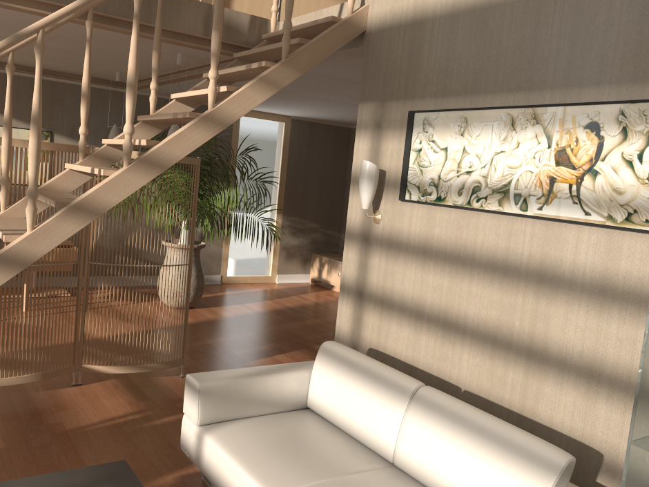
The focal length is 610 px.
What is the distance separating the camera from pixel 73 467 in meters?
3.13

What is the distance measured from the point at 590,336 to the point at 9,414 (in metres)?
3.26

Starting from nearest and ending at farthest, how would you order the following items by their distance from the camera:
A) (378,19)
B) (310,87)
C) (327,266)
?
1. (378,19)
2. (310,87)
3. (327,266)

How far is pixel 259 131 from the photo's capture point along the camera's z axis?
844 cm

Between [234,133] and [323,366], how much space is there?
5610mm

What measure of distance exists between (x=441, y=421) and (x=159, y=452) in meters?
1.70

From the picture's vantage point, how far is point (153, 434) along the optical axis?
3.59 meters

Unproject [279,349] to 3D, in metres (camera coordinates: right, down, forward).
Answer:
(-0.41, 0.97, 5.57)

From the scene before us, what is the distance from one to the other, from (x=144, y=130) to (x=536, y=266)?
258cm

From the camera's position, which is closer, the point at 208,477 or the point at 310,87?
the point at 208,477

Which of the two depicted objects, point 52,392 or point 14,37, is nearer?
point 14,37

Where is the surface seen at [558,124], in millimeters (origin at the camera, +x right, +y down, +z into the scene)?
(983, -498, 2573)

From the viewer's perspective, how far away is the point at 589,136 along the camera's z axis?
2.46m

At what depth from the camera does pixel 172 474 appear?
3.16 metres

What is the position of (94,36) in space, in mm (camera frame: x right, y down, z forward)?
(-1745, -1569, 4618)

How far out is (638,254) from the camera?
231 centimetres

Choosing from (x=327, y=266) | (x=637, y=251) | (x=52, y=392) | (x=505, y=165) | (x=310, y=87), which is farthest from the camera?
(x=327, y=266)

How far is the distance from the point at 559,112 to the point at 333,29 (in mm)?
1513

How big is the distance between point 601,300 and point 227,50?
310 centimetres

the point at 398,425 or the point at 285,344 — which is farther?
the point at 285,344

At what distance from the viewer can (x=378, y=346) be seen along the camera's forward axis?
3528mm

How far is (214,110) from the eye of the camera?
3.20 meters

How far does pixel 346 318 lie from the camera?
3781mm
